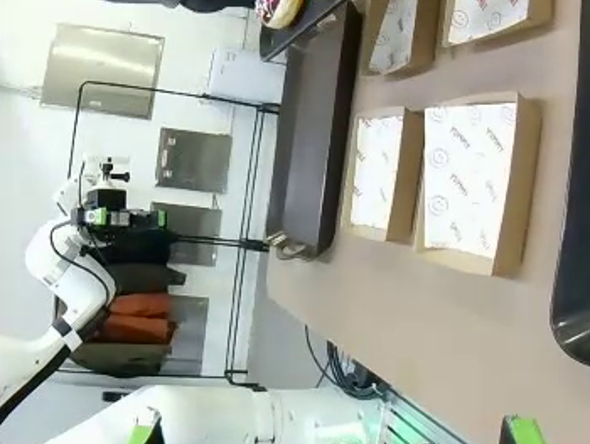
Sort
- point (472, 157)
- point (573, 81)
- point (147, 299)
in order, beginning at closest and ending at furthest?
point (573, 81)
point (472, 157)
point (147, 299)

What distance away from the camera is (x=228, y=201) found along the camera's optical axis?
14.530ft

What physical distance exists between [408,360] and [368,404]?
39.0 centimetres

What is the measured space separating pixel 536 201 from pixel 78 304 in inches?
28.75

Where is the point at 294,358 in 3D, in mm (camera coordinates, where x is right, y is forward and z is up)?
(-7, 3628, -822)

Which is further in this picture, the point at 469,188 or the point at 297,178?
the point at 297,178

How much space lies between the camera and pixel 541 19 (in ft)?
1.48

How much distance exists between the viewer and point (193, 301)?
4367 mm

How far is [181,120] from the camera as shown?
4.31 m

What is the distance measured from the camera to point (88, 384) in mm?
4051

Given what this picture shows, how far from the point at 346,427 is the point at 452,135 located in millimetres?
595

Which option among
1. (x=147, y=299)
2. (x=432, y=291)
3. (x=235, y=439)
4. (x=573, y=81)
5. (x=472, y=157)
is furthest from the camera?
(x=147, y=299)

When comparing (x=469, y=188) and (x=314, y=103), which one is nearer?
(x=469, y=188)

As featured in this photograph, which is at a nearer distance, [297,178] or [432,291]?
[432,291]

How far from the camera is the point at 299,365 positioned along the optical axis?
139.15 inches

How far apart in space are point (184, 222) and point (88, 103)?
109.0 cm

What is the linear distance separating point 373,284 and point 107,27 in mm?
3965

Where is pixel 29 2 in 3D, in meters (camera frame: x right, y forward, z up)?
(-1.906, 3.934, 1.594)

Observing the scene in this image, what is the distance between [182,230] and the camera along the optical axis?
4.33 metres

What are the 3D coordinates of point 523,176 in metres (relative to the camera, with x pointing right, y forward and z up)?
(0.178, 0.456, 0.037)

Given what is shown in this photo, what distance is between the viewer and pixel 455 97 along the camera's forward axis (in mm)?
581

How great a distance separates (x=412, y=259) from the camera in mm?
633

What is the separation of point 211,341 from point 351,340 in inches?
148.90
